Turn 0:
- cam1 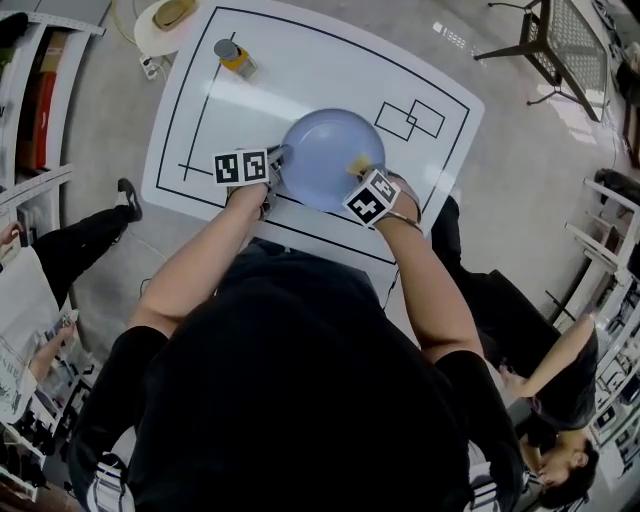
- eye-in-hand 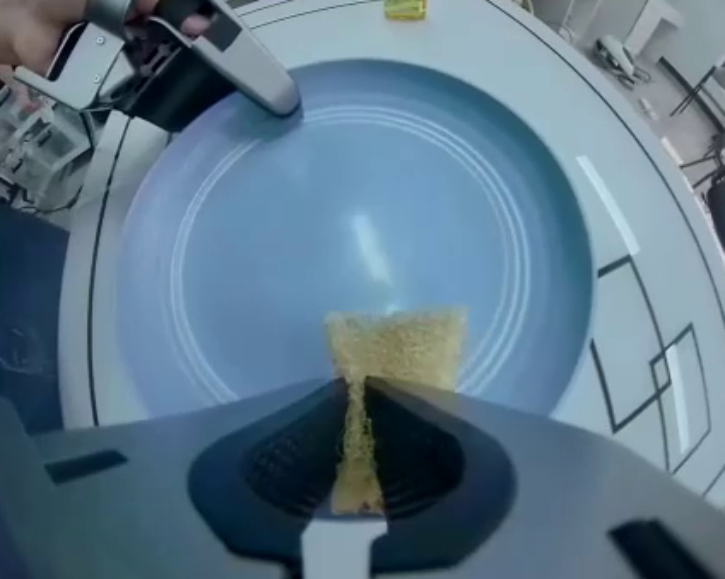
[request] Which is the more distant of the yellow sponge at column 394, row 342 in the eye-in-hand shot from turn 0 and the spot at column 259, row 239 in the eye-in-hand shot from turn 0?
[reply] spot at column 259, row 239 in the eye-in-hand shot from turn 0
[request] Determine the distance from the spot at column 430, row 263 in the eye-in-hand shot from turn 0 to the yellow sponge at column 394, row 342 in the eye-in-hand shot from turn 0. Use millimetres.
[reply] 48
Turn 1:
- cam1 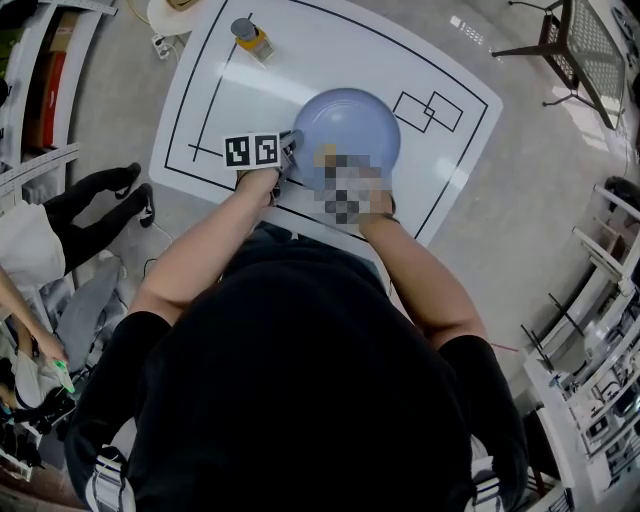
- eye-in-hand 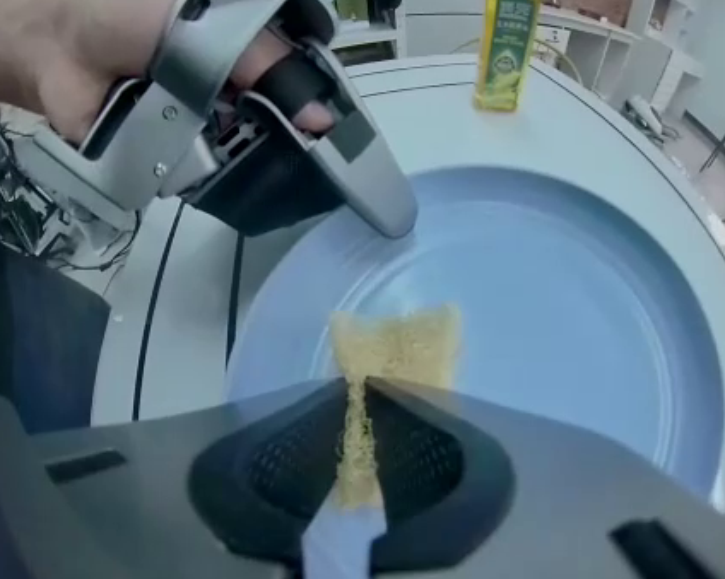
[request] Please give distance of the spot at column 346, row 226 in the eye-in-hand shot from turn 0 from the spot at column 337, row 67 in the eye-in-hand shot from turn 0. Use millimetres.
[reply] 121
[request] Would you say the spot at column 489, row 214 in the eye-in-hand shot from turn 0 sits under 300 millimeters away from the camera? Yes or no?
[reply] yes
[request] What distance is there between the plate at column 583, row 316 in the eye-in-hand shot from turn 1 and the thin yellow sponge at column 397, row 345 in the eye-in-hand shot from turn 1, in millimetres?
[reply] 113
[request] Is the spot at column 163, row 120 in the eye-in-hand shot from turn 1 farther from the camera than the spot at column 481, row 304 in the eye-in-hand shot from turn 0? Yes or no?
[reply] no
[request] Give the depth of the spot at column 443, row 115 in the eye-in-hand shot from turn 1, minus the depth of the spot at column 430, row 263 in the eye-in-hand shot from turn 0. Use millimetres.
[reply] 94
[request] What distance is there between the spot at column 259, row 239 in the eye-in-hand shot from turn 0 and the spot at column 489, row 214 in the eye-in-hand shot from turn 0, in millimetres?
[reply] 139
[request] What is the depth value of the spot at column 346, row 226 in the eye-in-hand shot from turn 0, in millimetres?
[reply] 145
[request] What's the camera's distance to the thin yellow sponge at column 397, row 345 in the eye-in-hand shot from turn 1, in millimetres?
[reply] 121
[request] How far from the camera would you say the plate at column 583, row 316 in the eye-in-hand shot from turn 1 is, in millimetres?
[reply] 126
